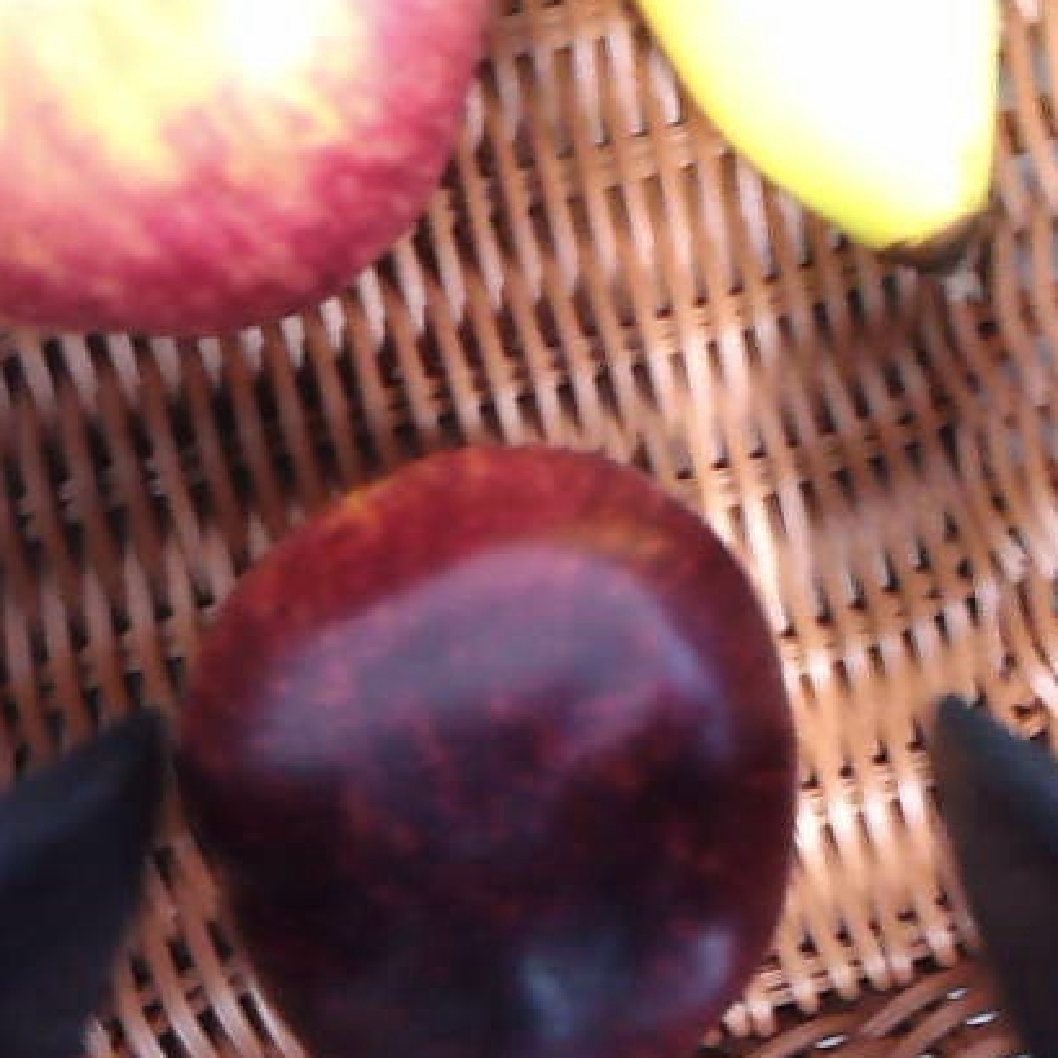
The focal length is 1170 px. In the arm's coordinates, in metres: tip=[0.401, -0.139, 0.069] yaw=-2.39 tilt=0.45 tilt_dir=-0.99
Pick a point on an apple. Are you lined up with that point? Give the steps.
Apple: at (490, 772)
Where the gripper would land: (561, 733)
Error right in the picture ≈ -0.008 m
Error up in the picture ≈ 0.000 m
Picture right, in the arm's axes = (cos(yaw), sin(yaw)) = (cos(-2.39), sin(-2.39)) = (-0.731, -0.683)
Picture up, in the arm's axes = (-sin(yaw), cos(yaw)) = (0.683, -0.731)
Move = error right × picture right + error up × picture up = -0.008 × (-0.731, -0.683) + 0.000 × (0.683, -0.731) = (0.006, 0.005) m
New position = tip + move = (0.401, -0.139) + (0.006, 0.005) = (0.407, -0.134) m
Distance to move = √(0.006² + 0.005²) = 0.008 m
Lined up (within 0.02 m)? 0.008 < 0.02, so yes
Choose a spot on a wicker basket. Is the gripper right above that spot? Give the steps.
Wicker basket: at (1054, 487)
Where the gripper would land: (561, 733)
Error right in the picture ≈ 0.066 m
Error up in the picture ≈ 0.027 m
Picture right, in the arm's axes = (cos(yaw), sin(yaw)) = (cos(-2.39), sin(-2.39)) = (-0.731, -0.683)
Picture up, in the arm's axes = (-sin(yaw), cos(yaw)) = (0.683, -0.731)
Move = error right × picture right + error up × picture up = 0.066 × (-0.731, -0.683) + 0.027 × (0.683, -0.731) = (-0.030, -0.065) m
New position = tip + move = (0.401, -0.139) + (-0.030, -0.065) = (0.371, -0.204) m
Distance to move = √((-0.030)² + (-0.065)²) = 0.072 m
Lined up (within 0.02 m)? 0.072 ≥ 0.02, so no
